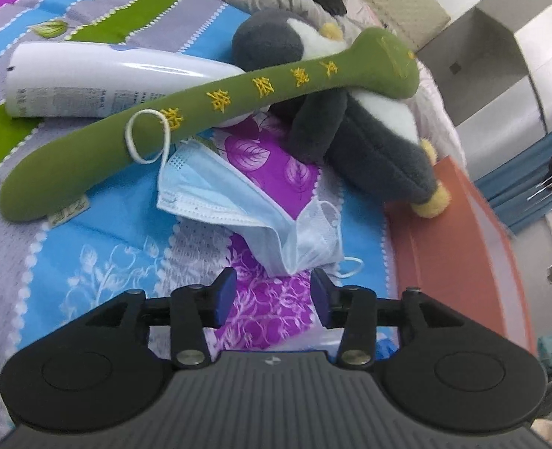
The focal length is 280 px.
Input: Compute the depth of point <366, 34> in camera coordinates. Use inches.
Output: 9.9 in
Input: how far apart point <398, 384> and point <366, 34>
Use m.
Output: 0.331 m
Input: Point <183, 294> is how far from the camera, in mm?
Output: 96 mm
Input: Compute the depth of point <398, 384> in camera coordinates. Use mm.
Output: 49 mm
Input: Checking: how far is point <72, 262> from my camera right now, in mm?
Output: 128 mm
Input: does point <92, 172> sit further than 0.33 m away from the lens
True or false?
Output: false
